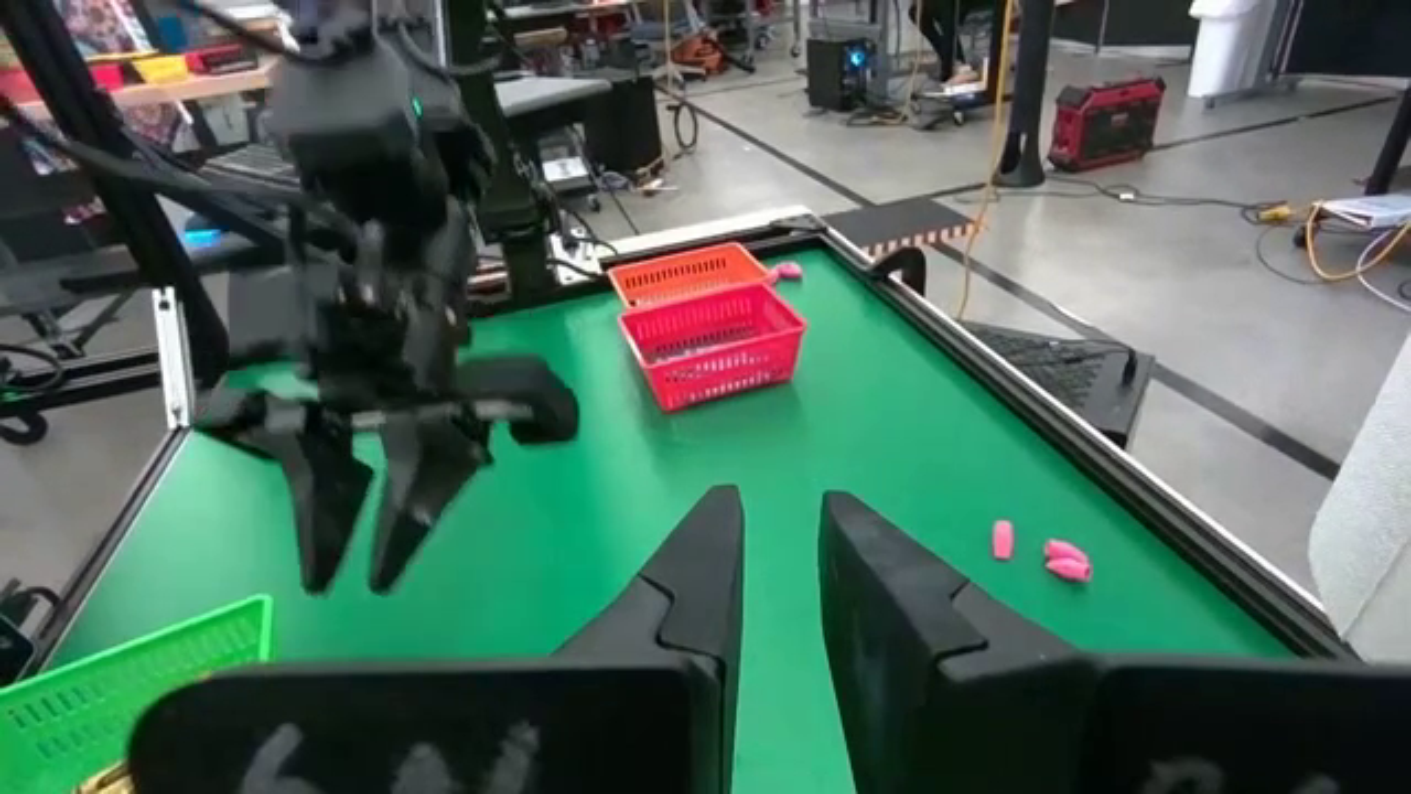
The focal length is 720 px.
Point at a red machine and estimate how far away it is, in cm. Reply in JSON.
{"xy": [1105, 124], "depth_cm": 339.8}
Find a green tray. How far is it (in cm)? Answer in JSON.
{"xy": [71, 709], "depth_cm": 39.4}
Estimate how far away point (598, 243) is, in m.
0.921
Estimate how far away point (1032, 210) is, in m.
3.075
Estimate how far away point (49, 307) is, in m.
2.346
